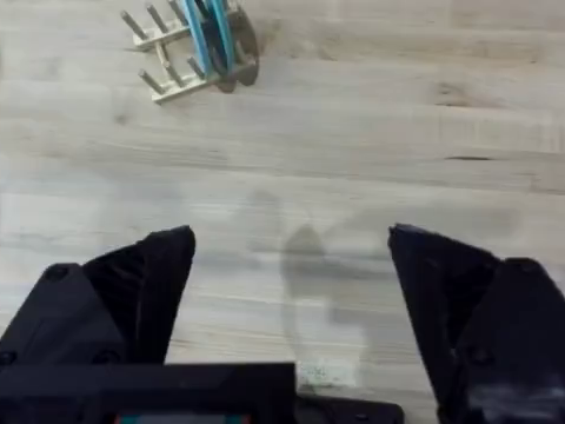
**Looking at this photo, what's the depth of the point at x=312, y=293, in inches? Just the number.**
19.1

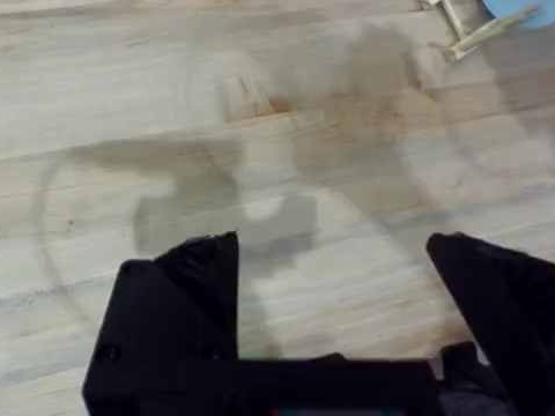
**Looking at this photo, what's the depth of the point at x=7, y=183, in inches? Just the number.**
15.7

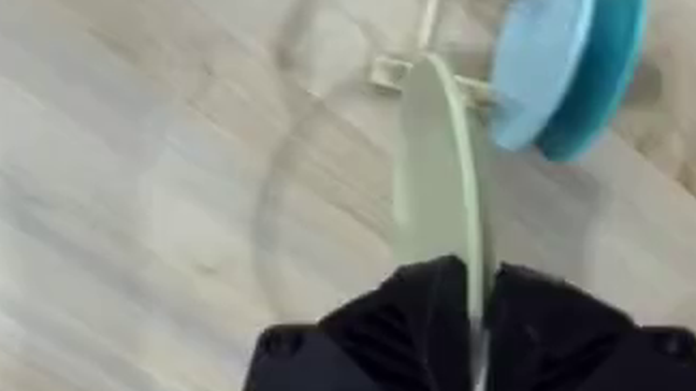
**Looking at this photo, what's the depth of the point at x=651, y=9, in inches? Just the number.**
17.6

